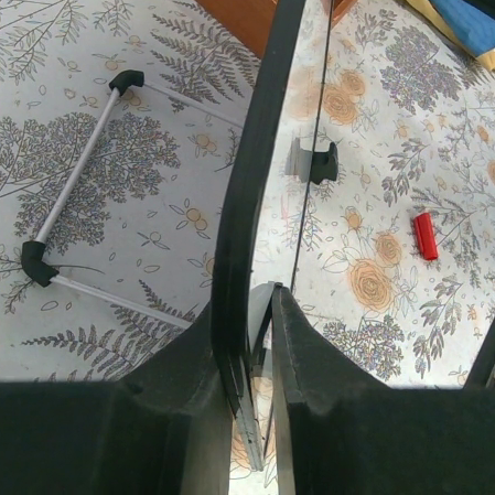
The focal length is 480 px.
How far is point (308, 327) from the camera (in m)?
0.10
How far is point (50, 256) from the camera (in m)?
0.25
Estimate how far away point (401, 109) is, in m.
0.47
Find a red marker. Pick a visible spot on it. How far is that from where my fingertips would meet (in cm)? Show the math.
Where the fingertips would meet: pixel (254, 295), depth ~ 14.9 cm
Red marker: pixel (422, 229), depth ~ 40.3 cm
Ahead = object depth - fingertip depth = 40.3 - 14.9 = 25.4 cm
Right of the fingertips ~ 14.0 cm
Down from the fingertips ~ -2.4 cm
Distance = sqrt(ahead**2 + right**2 + down**2) = sqrt(25.4**2 + 14.0**2 + (-2.4)**2) = 29.1 cm
